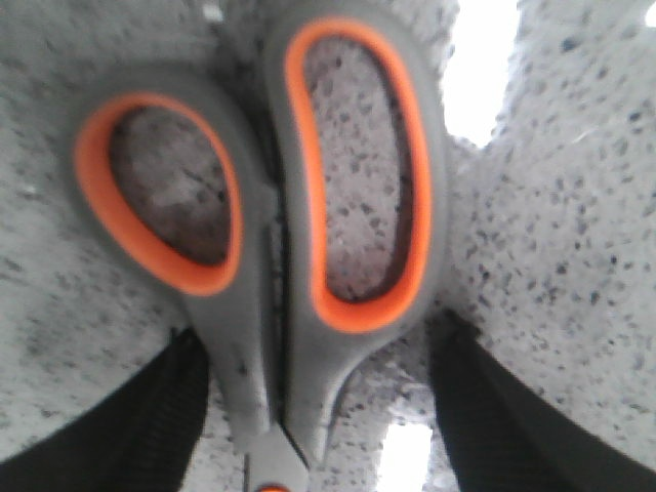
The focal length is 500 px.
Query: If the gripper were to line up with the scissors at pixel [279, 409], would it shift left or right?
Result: Left
